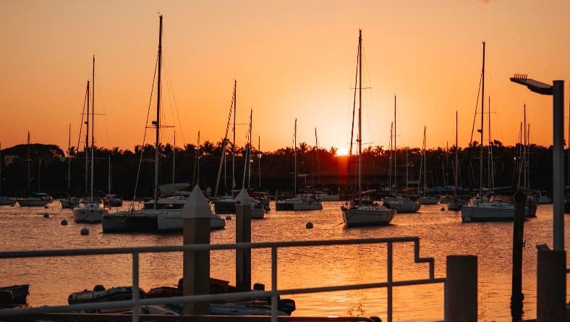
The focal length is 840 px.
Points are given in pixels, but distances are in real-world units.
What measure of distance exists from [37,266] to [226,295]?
138ft

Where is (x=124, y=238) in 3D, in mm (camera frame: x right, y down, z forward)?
(-13767, 6620, 71500)

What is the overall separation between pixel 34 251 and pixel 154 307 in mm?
11769

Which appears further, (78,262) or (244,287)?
(78,262)

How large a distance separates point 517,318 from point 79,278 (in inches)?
888

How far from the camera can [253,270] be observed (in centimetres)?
4556

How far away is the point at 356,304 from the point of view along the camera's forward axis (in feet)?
100.0

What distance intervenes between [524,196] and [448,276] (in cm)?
2036

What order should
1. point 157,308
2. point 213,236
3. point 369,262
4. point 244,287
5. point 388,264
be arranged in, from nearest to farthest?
point 388,264 < point 157,308 < point 244,287 < point 369,262 < point 213,236

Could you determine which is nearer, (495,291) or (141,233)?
(495,291)

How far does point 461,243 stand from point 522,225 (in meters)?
37.4

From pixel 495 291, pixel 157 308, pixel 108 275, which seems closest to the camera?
pixel 157 308

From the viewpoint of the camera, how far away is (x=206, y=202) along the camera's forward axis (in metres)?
11.1

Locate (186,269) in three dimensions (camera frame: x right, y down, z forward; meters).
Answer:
(-1.27, 1.40, 10.79)

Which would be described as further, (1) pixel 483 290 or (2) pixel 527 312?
(1) pixel 483 290

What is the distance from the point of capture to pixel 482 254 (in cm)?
5669

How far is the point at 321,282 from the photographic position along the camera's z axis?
40.3 m

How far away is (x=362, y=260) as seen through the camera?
5262 cm

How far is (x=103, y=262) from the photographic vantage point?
164 ft

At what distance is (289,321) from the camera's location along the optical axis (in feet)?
40.0

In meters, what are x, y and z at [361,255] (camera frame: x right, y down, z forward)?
(5.13, 6.32, 56.19)

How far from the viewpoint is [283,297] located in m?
27.2

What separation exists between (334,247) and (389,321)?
52.2 metres
